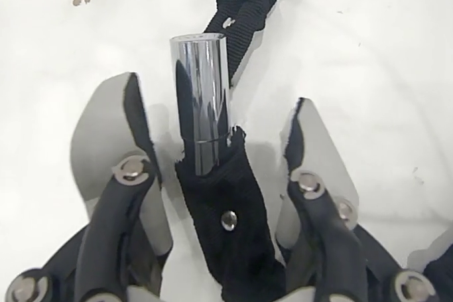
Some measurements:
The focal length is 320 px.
[request] gripper aperture needed for the cylinder in millimetres? No need to be exact. Tell me briefly.
[reply] It's about 18 millimeters across.
[request] How long would the cylinder be if I held it up to a ruler in millimetres? No need to be exact. Tell me briefly.
[reply] It's 47 millimeters long.
